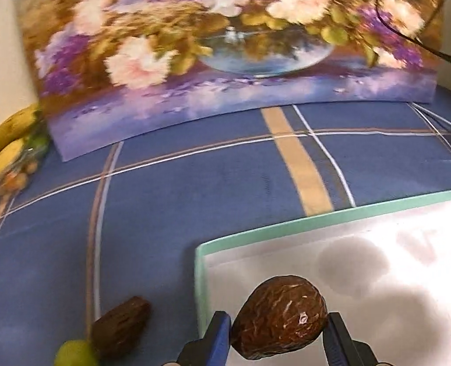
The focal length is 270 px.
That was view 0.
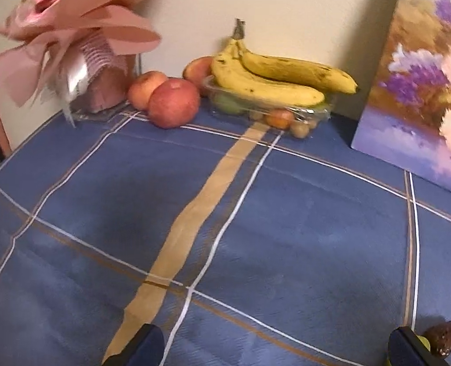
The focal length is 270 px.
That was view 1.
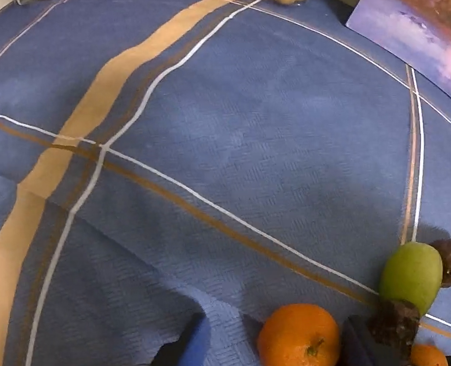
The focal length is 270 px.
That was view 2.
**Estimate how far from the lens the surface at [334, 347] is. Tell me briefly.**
Its depth is about 9.2cm.

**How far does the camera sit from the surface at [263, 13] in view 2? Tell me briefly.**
I'd estimate 24.3cm.

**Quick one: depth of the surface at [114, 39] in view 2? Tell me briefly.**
19.7cm or so.

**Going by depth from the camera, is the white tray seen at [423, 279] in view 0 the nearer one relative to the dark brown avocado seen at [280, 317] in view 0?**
No

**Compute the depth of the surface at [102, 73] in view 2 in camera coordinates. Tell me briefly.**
I'd estimate 17.6cm.

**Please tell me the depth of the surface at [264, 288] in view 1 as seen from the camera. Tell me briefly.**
I'd estimate 21.1cm.

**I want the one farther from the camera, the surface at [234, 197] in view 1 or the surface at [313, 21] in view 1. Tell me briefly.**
the surface at [313, 21] in view 1

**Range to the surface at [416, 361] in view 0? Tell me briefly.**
It's 12.2cm away.

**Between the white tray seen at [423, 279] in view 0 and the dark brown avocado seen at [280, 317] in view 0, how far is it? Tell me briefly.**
About 15.8cm apart.

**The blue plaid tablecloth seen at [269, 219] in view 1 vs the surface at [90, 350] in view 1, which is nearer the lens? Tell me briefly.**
The surface at [90, 350] in view 1 is nearer.

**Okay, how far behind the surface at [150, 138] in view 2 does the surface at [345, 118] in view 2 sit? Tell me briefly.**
Something like 3.1cm.

